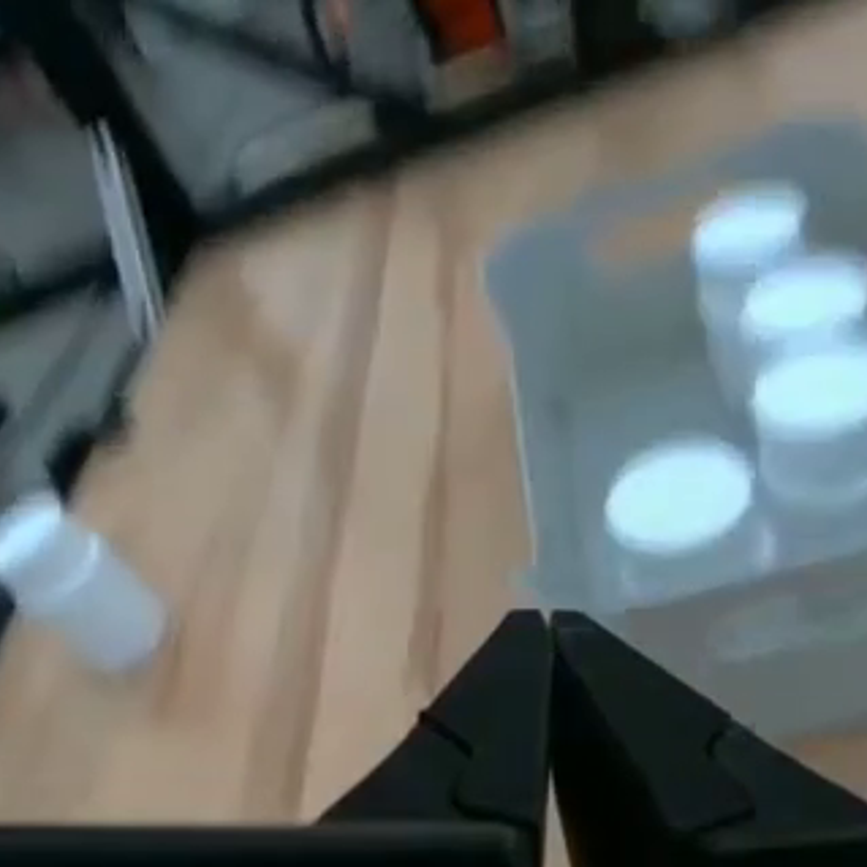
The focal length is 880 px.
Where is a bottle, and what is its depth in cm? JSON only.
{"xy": [61, 572], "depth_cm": 33.9}
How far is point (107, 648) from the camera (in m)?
0.361
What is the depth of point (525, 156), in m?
0.581
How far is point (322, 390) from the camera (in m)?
0.472
